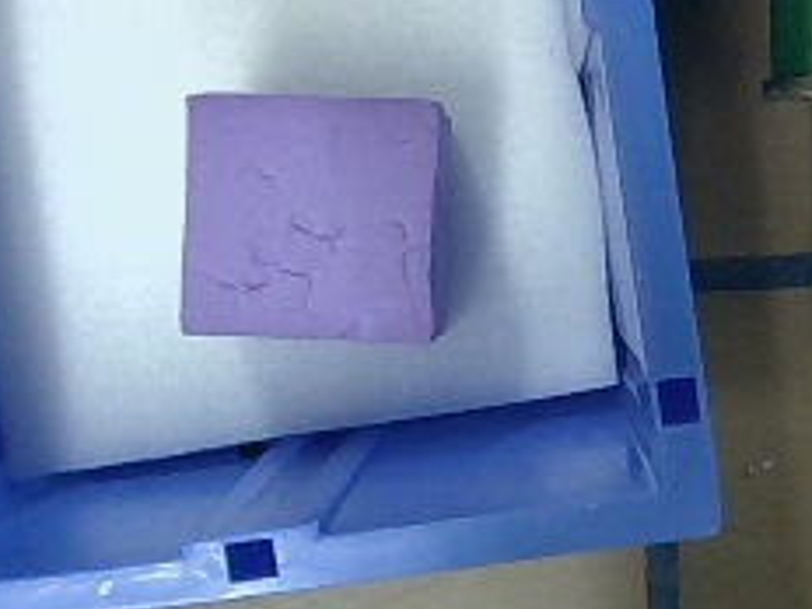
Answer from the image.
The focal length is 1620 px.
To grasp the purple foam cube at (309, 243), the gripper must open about 6 centimeters.
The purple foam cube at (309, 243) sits 39 centimeters from the camera.
